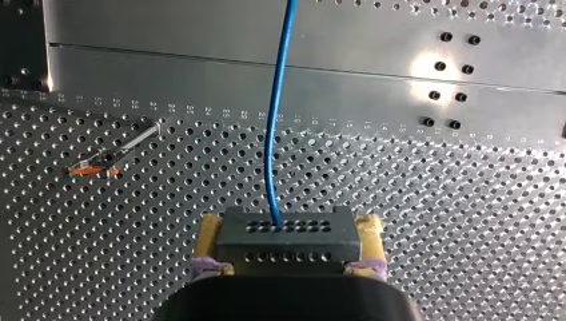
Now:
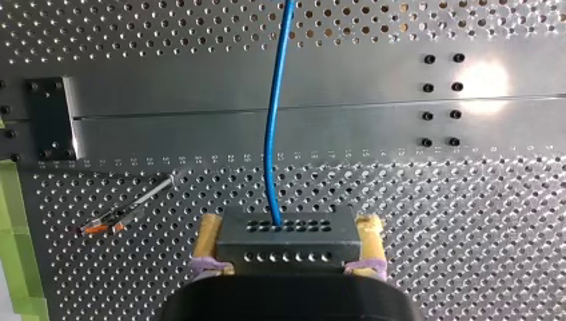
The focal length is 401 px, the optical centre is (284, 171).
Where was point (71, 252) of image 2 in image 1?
[31, 194]
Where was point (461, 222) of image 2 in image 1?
[446, 204]
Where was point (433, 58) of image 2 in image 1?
[450, 36]
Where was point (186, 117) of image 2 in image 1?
[181, 60]
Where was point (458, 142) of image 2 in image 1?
[459, 125]
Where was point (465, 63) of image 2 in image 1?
[478, 46]
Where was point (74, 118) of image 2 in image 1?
[50, 44]
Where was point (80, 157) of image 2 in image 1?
[54, 89]
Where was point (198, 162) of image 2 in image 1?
[189, 112]
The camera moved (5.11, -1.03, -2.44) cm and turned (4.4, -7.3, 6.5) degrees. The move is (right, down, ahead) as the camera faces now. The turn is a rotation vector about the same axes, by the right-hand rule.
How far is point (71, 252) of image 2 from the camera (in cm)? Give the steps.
Same point in image 1: (31, 194)
Lens distortion: small
Without the rotation = (31, 194) rotated by (-4.4, 7.3, -6.5) degrees = (101, 247)
Shift in x = 101 − 71 = 30 px
Pixels from centre = 101 − 284 = -183 px
Depth = (focal length × move right − pixels from centre × move ahead) ÷ shift = (401 × 5.11 − (-183) × (-2.44)) ÷ 30 = (2049.11 − 446.52) ÷ 30 = 1602.59 ÷ 30 = 53.4 cm
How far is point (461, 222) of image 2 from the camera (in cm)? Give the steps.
Same point in image 1: (446, 204)
Lens distortion: small
Without the rotation = (446, 204) rotated by (-4.4, 7.3, -6.5) degrees = (515, 215)
Shift in x = 515 − 461 = 54 px
Pixels from centre = 515 − 284 = 231 px
Depth = (focal length × move right − pixels from centre × move ahead) ÷ shift = (401 × 5.11 − 231 × (-2.44)) ÷ 54 = (2049.11 − (-563.64)) ÷ 54 = 2612.75 ÷ 54 = 48.4 cm
